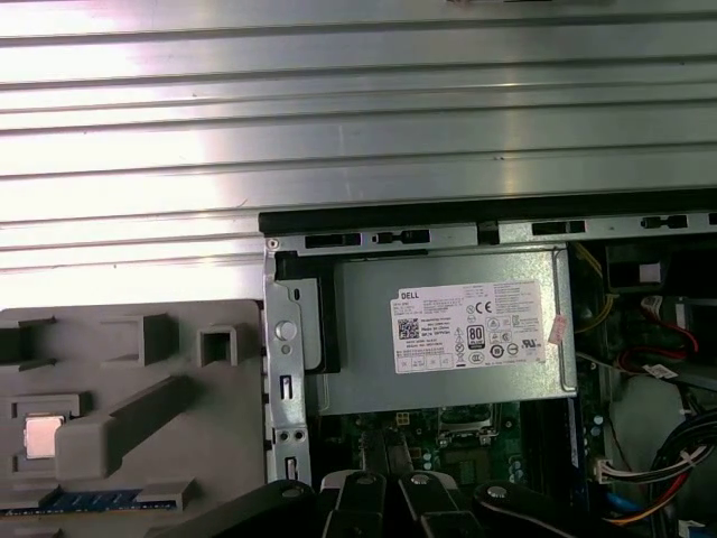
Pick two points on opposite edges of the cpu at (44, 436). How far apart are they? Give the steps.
True size ≈ 3.4 cm
Endpoints: (44, 416), (44, 458)
Size in the image = 458 - 416 = 42 px
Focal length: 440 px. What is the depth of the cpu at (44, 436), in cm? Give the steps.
Distance = focal length · true size / size in the image = 440 · 3.4 / 42 = 35.6 cm
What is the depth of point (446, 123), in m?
0.39
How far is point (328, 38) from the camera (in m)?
0.39
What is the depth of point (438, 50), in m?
0.39
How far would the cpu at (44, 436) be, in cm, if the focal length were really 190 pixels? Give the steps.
Distance = focal length · true size / size in the image = 190 · 3.4 / 42 = 15.4 cm
